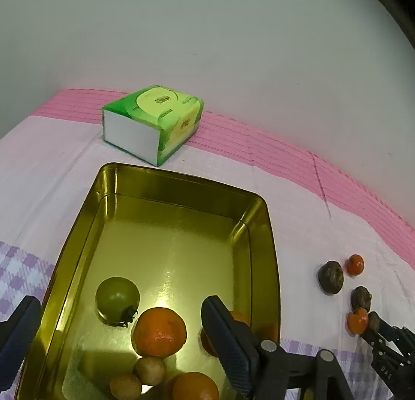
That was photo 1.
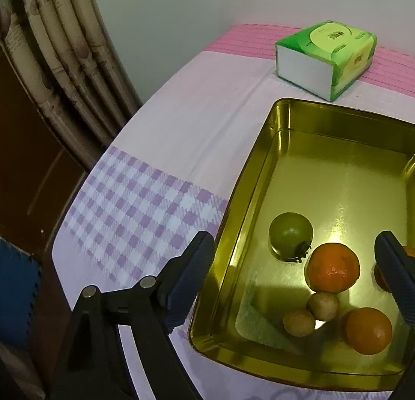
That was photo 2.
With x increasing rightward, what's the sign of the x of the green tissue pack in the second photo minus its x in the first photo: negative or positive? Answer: positive
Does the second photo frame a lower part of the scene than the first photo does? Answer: yes
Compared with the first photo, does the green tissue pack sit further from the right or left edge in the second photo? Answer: left
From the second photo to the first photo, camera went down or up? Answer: up
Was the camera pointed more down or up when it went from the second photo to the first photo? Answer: up
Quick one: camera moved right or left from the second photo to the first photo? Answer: right
